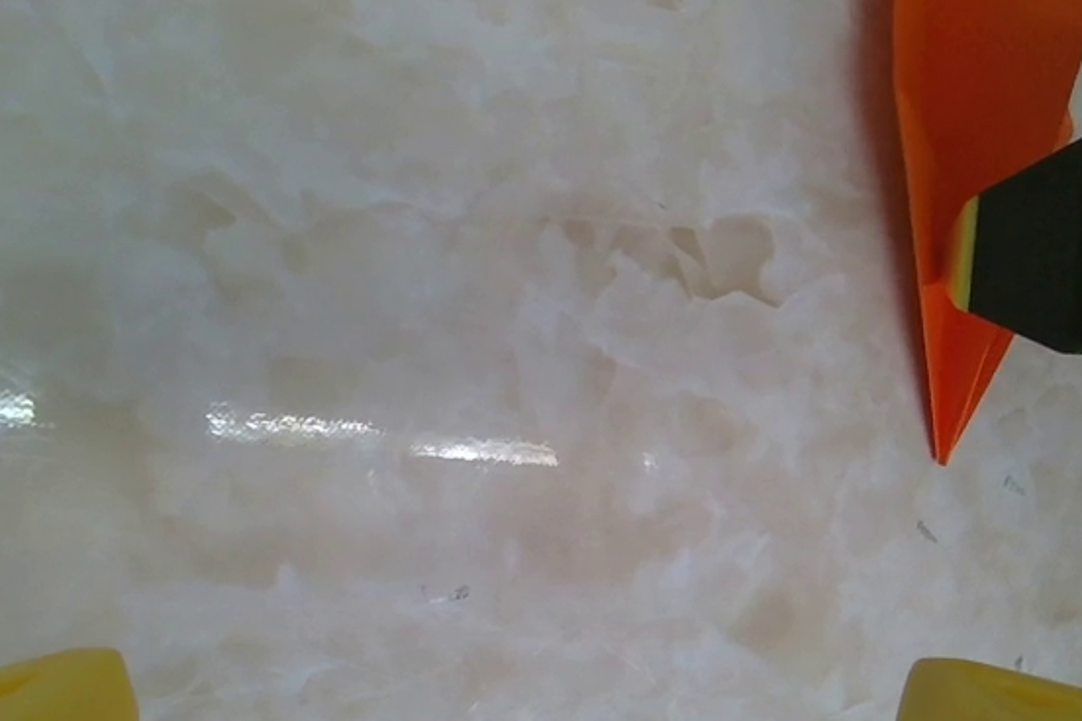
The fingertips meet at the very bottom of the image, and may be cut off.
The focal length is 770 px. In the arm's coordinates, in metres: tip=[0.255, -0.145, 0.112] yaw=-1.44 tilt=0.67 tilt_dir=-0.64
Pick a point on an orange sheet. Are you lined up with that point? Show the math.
Orange sheet: pixel (996, 10)
Going straight down, the gripper lands at: (311, 555)
Error right in the image ~ 0.217 m
Error up in the image ~ 0.170 m
Image right, in the arm's axes = (cos(yaw), sin(yaw)) = (cos(-1.44), sin(-1.44)) = (0.130, -0.991)
Image up, in the arm's axes = (-sin(yaw), cos(yaw)) = (0.991, 0.130)
Move = error right * image right + error up * image up = 0.217 * (0.130, -0.991) + 0.170 * (0.991, 0.130) = (0.197, -0.193) m
New position = tip + move = (0.255, -0.145) + (0.197, -0.193) = (0.452, -0.338) m
Distance to move = sqrt(0.197**2 + (-0.193)**2) = 0.276 m
Lined up (within 0.02 m)? 0.276 >= 0.02, so no
